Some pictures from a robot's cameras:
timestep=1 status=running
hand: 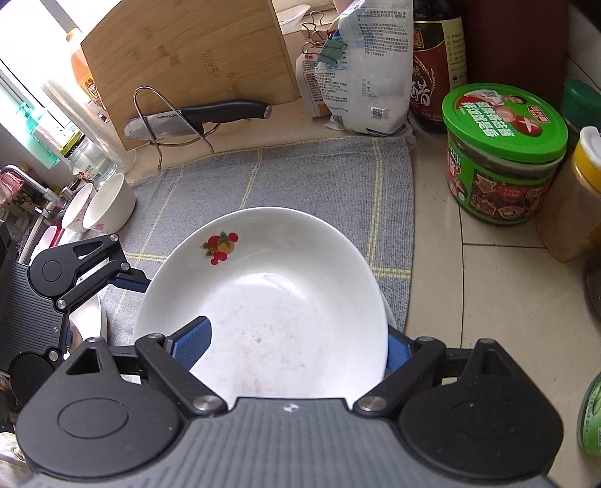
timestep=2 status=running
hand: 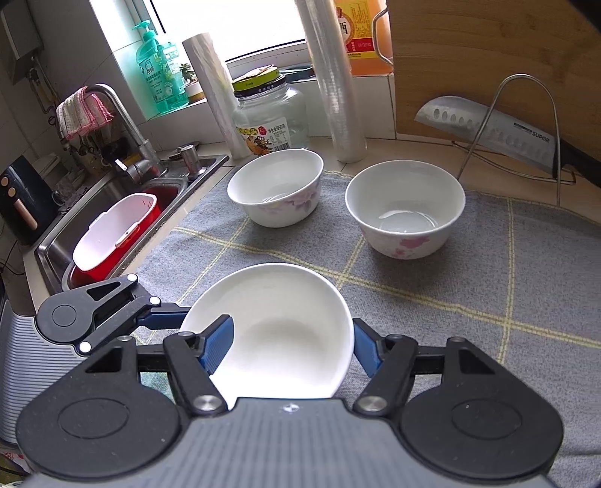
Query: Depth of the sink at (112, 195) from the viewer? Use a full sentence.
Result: The camera sees the sink at (112, 195) at a depth of 78.2 centimeters.
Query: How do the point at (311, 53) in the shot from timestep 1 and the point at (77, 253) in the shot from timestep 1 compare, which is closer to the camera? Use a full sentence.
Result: Between the point at (311, 53) in the shot from timestep 1 and the point at (77, 253) in the shot from timestep 1, the one more in the foreground is the point at (77, 253) in the shot from timestep 1.
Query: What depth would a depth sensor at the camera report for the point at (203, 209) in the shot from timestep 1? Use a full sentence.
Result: The camera is separated from the point at (203, 209) in the shot from timestep 1 by 32.3 centimeters.
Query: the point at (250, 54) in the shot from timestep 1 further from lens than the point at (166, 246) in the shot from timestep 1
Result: no
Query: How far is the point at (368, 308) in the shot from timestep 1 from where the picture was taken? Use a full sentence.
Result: The scene depth at the point at (368, 308) in the shot from timestep 1 is 12.4 centimeters.
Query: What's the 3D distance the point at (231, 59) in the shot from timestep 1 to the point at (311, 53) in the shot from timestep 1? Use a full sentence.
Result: The point at (231, 59) in the shot from timestep 1 and the point at (311, 53) in the shot from timestep 1 are 9.4 centimeters apart.
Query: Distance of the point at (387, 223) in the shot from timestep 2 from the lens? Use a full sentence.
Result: The point at (387, 223) in the shot from timestep 2 sits 27.3 centimeters from the camera.
